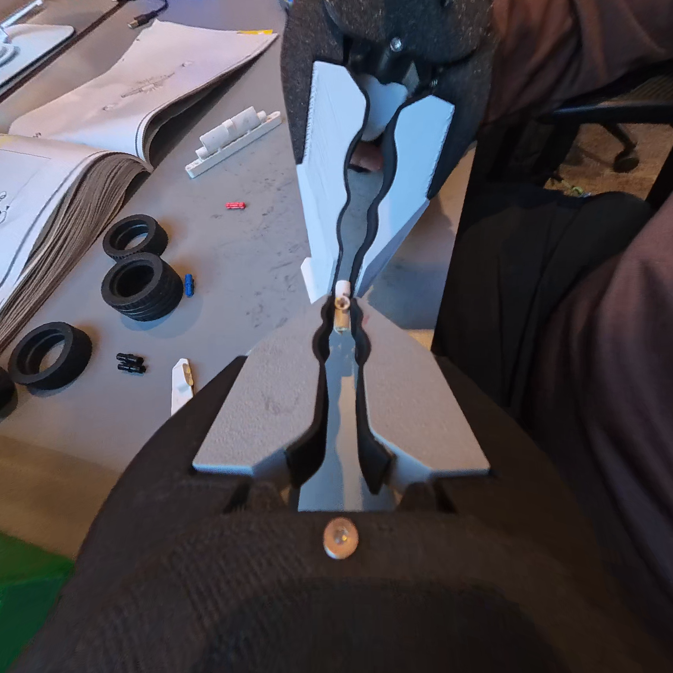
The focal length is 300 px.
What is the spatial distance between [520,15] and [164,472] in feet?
1.056

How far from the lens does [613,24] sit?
205 mm

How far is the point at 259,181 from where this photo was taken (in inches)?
10.02

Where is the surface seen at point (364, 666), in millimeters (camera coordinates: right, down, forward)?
(4, 42, 39)

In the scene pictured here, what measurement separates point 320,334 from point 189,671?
8.0cm

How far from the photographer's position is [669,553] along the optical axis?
13.6 centimetres

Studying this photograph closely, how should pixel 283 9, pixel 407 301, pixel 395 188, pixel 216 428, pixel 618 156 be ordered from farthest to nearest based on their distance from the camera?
pixel 618 156
pixel 283 9
pixel 407 301
pixel 395 188
pixel 216 428

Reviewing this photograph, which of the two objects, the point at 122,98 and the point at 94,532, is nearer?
the point at 94,532

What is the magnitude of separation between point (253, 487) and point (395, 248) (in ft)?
0.405

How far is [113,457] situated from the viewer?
174mm

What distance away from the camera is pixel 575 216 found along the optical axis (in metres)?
0.282

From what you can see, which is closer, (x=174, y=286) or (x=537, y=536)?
(x=537, y=536)

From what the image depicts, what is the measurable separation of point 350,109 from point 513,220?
242 mm

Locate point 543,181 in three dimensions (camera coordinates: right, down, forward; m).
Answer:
(0.580, -0.436, 0.812)

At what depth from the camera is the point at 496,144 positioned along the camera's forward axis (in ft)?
2.438

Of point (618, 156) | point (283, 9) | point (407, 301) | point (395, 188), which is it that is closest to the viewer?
point (395, 188)

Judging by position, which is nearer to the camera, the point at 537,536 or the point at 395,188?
the point at 537,536

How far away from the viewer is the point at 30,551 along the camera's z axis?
0.492 feet

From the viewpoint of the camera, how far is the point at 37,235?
21.8cm

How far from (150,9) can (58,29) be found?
14.5cm

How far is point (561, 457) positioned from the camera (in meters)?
0.190

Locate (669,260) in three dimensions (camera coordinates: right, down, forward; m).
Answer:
(0.185, -0.043, 0.160)

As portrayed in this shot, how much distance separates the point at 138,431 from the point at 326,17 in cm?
22.4
